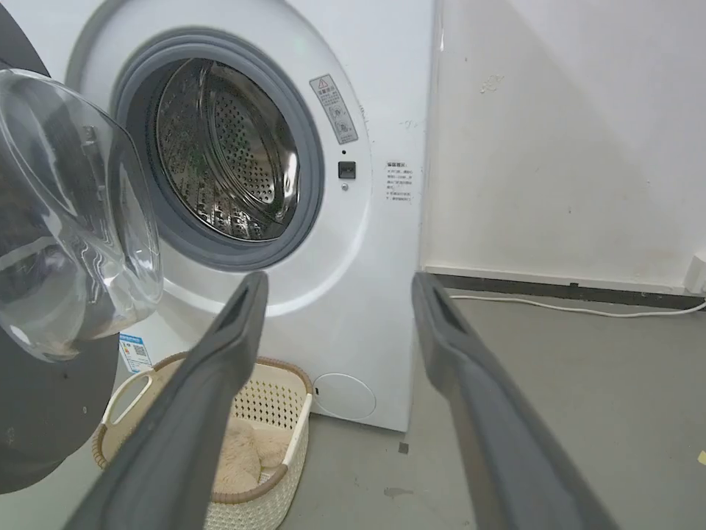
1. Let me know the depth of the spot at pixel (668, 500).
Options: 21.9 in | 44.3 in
21.9 in
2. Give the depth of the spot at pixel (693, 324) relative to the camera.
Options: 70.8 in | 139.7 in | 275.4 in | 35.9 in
35.9 in
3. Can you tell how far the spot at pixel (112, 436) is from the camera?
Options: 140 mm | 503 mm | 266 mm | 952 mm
503 mm
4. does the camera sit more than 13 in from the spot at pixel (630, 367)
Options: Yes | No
Yes
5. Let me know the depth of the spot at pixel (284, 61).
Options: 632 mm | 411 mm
411 mm
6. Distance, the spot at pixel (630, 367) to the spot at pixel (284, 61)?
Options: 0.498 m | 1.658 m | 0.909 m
0.909 m
